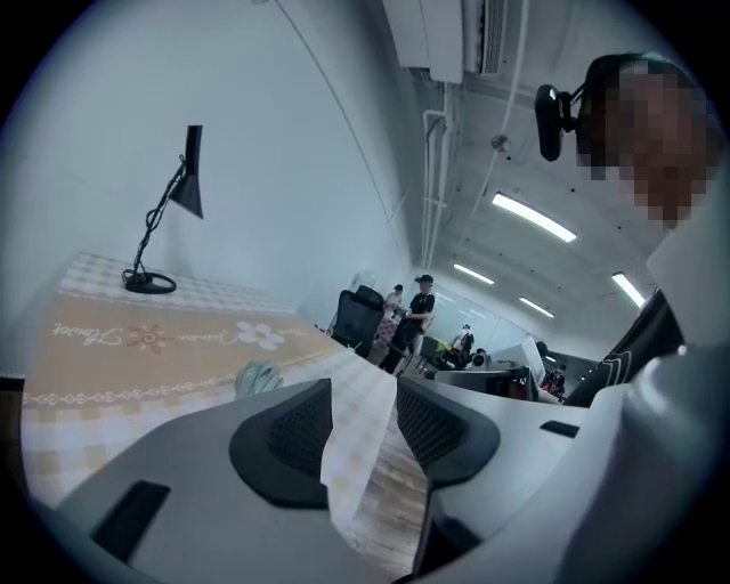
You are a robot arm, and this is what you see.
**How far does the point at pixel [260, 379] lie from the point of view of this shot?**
about 0.28 m

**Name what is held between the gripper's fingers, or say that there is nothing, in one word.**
Nothing

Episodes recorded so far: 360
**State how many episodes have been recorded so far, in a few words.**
360 episodes

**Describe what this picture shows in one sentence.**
A wide-angle view past a pair of open gripper fingers shows a table with a patterned cloth, a black desk lamp and a small greenish object, with people and office furniture in the room beyond.

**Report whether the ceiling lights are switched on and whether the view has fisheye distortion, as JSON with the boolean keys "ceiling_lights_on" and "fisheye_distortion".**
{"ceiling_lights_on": true, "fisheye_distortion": true}

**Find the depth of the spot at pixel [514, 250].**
about 3.39 m

